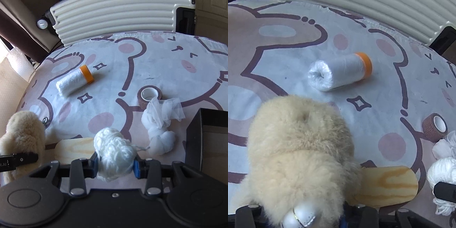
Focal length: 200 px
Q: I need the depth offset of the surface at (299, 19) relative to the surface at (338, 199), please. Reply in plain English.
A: It's 0.256 m farther away.
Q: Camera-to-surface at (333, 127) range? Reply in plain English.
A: Roughly 0.129 m.
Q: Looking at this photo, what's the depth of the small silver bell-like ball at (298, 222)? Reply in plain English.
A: That's 0.082 m.
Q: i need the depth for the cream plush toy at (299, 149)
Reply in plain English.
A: 0.108 m.
